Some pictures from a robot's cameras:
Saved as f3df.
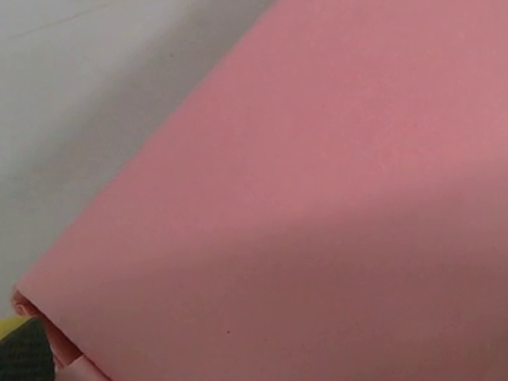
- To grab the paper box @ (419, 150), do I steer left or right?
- Right
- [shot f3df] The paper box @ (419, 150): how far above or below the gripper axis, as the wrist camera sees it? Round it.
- Up: 2 centimetres
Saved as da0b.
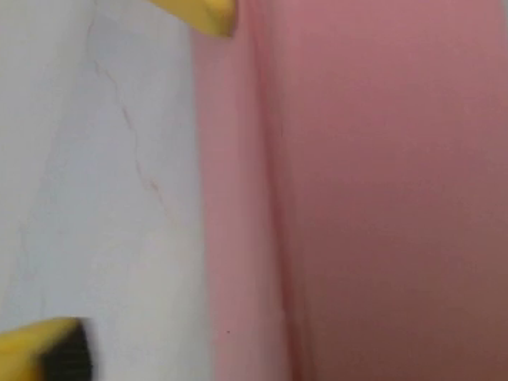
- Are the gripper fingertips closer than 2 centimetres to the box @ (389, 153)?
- No
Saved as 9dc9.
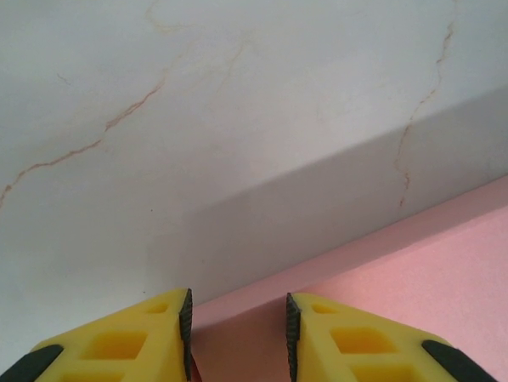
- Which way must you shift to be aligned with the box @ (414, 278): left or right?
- Right
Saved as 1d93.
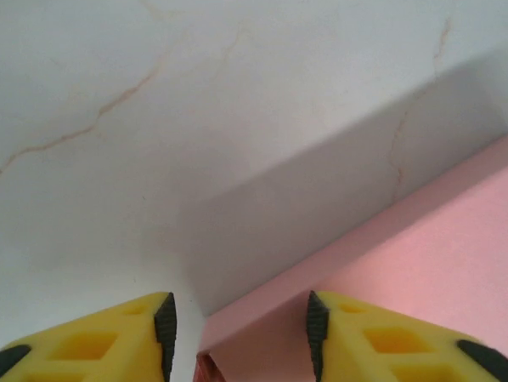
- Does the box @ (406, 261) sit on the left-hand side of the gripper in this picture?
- No
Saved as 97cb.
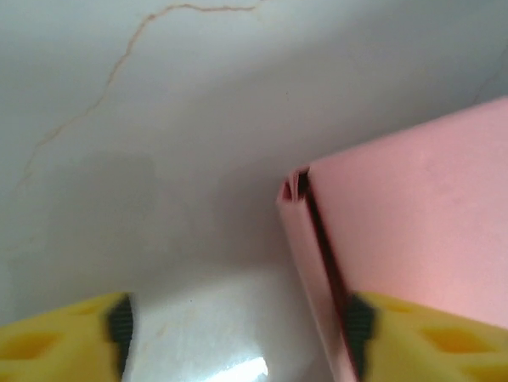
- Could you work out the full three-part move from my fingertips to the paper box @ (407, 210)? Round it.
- Right: 6 centimetres, up: 1 centimetre, forward: 4 centimetres
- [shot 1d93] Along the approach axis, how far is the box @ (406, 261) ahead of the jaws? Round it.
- 1 centimetre
